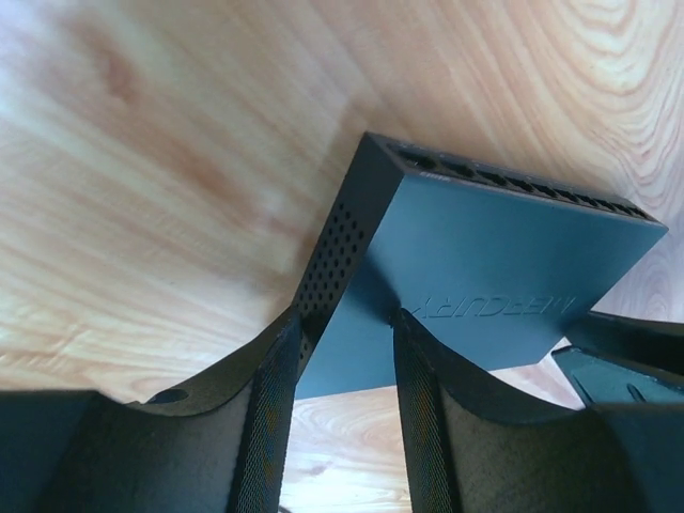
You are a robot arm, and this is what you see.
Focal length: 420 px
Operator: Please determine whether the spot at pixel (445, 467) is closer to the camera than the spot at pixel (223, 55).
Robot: Yep.
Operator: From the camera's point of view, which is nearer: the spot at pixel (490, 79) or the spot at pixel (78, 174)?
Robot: The spot at pixel (78, 174).
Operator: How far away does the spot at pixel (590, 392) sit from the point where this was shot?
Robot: About 21.0 cm.
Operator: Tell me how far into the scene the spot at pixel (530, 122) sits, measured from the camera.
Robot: About 14.6 cm.
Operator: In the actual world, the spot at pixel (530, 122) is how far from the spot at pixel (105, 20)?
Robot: About 13.0 cm.
